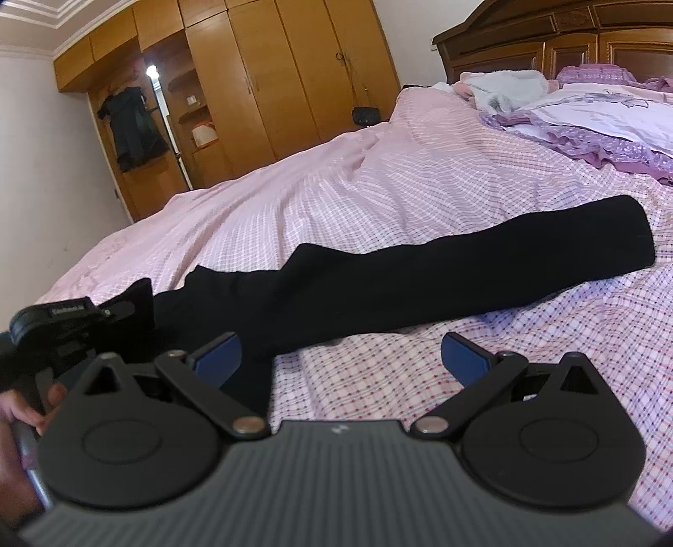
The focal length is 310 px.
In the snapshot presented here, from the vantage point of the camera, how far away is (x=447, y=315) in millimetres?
229

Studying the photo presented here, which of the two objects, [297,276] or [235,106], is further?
[235,106]

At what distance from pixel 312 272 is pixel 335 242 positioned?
87mm

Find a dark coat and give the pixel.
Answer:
(134, 126)

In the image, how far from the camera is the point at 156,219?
118.3cm

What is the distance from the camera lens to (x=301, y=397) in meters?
0.223

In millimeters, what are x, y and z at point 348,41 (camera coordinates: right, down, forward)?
(52, -2029, 2316)

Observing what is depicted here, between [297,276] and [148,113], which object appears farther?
[148,113]

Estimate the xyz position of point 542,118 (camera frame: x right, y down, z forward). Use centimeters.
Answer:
(43.4, -32.0, 52.5)

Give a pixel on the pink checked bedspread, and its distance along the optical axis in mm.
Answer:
[378, 194], 504 mm

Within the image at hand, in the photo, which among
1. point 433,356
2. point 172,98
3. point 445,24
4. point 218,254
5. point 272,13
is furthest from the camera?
point 172,98

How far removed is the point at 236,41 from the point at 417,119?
225.2 cm

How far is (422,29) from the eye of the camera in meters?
1.751

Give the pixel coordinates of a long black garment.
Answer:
[420, 277]

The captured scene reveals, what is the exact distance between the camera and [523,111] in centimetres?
56.6

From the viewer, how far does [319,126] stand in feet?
8.541

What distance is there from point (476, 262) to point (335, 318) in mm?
135

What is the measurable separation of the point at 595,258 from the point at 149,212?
3962mm

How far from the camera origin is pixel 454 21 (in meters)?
1.385

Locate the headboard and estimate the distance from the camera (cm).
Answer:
[547,38], 77.9 cm

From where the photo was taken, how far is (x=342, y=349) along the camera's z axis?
22.9cm

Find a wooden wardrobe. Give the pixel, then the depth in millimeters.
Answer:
(274, 75), 2339 millimeters
